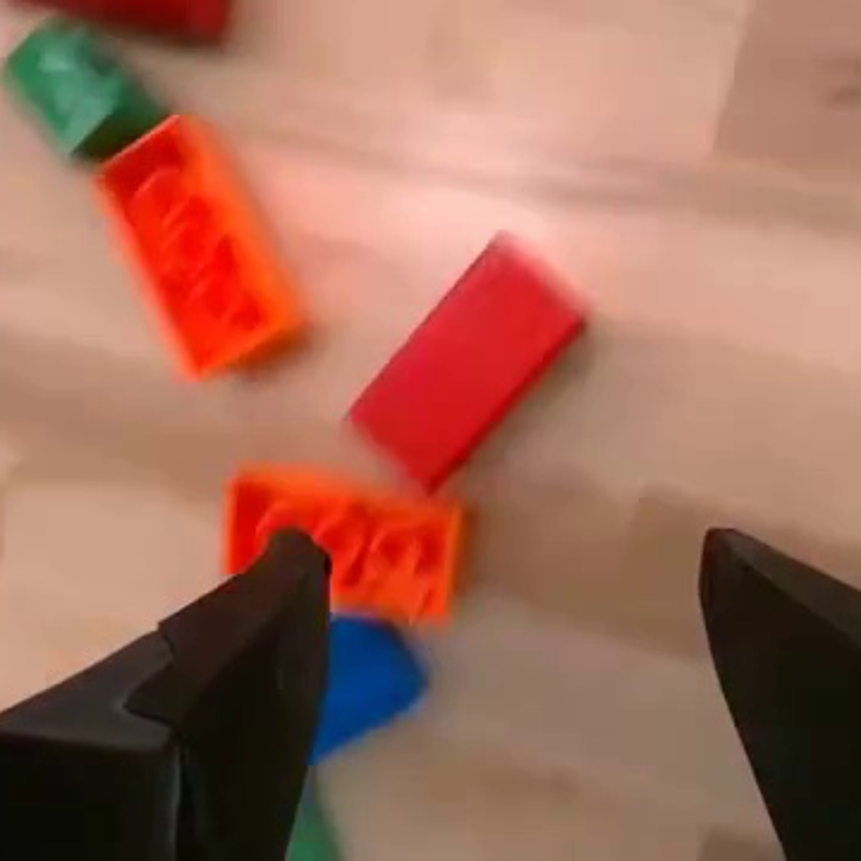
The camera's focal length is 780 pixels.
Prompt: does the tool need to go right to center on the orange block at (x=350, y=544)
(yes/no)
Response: No.

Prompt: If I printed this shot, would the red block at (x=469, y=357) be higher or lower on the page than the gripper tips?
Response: Higher.

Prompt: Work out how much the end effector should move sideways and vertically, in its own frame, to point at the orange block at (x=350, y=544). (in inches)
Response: Left by 1.4 in; down by 1.7 in.

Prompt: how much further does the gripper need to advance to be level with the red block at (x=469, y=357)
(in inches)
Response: Around 3.5 in.

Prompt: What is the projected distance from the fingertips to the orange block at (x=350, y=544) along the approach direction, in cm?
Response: Around 9.0 cm.

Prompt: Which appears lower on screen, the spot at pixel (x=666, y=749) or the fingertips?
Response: The spot at pixel (x=666, y=749).

